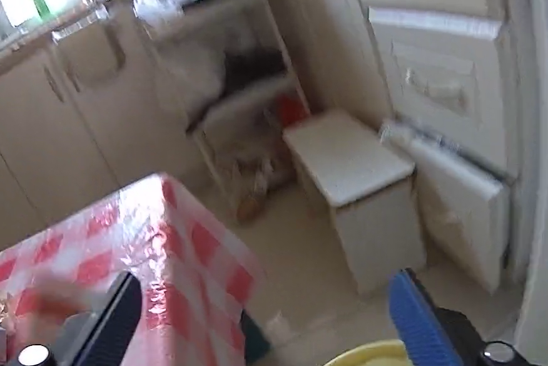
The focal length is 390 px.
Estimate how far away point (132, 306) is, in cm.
10.5
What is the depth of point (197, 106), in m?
1.064
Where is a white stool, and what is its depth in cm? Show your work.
Pixel: (344, 166)
Edge pixels: (329, 212), (414, 165)
Span in pixels = √((414 − 329)² + (212 − 165)²) = 97 px
True span ≈ 17.7 cm
Distance from the camera = focal length × true span / span in pixels = 390 × 17.7 / 97 = 71.2 cm
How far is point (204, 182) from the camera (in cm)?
143.5
